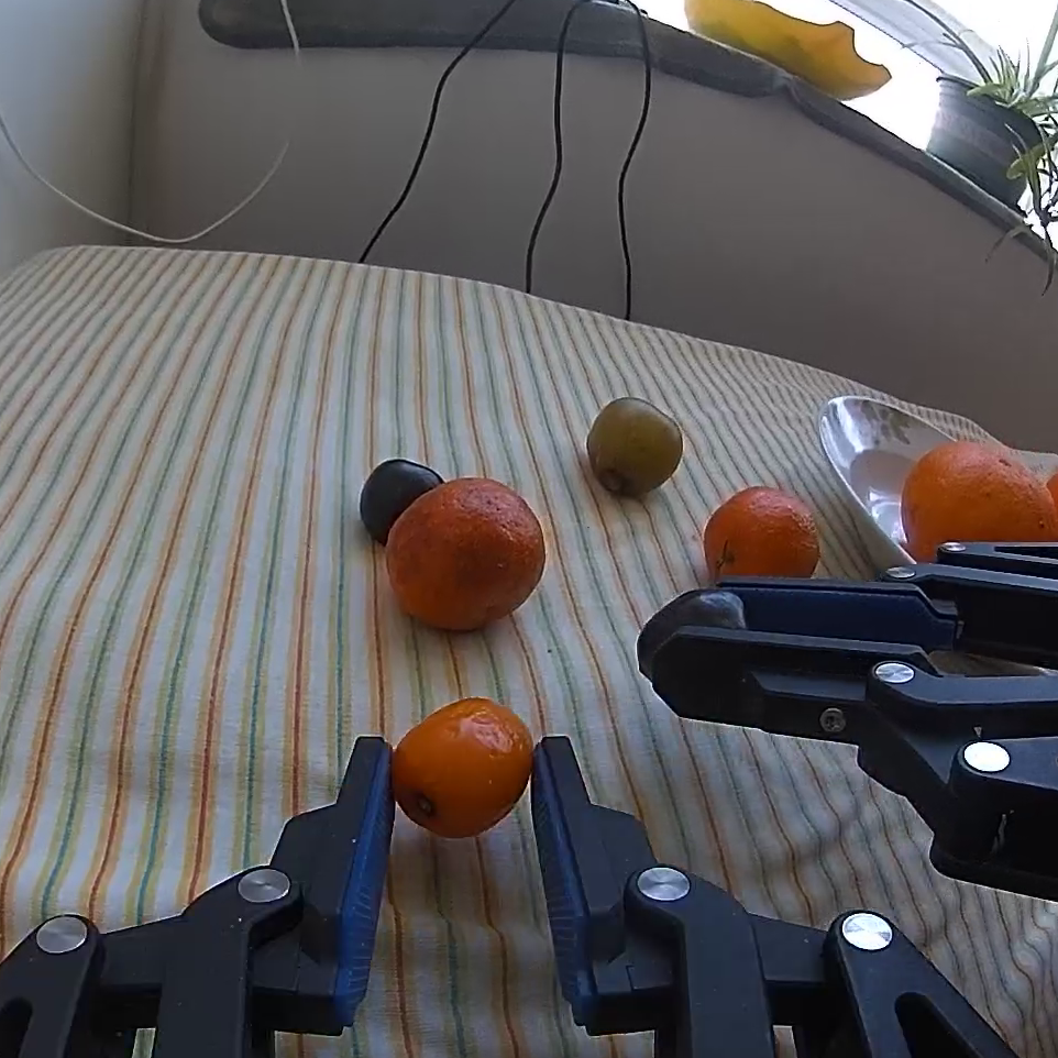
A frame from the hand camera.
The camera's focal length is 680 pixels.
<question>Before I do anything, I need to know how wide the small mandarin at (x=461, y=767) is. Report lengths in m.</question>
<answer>Measured across, the small mandarin at (x=461, y=767) comes to 0.026 metres.</answer>
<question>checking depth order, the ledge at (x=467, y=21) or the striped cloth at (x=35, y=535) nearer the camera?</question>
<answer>Between the ledge at (x=467, y=21) and the striped cloth at (x=35, y=535), the one that comes first in depth is the striped cloth.</answer>
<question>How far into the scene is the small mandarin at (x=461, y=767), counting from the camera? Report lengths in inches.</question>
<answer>The depth of the small mandarin at (x=461, y=767) is 4.3 inches.</answer>
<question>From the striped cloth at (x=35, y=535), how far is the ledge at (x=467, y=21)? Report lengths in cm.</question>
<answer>Straight-line distance, the striped cloth at (x=35, y=535) to the ledge at (x=467, y=21): 42.2 centimetres.</answer>
